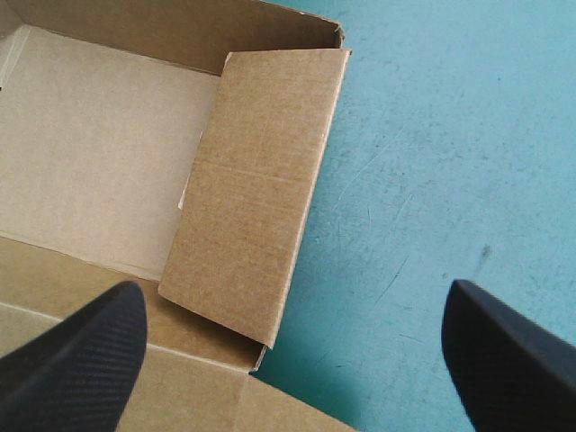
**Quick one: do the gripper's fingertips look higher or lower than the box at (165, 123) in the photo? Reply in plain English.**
In the photo, the gripper's fingertips appear lower than the box at (165, 123).

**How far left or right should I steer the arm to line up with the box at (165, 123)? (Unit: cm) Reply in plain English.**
The lateral move that lines the hand up with the box is 10.4 cm left.

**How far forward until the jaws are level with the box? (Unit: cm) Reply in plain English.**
Along where the gripper points, the separation between its tips and the box is 26.5 cm.

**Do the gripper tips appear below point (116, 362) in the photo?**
No.

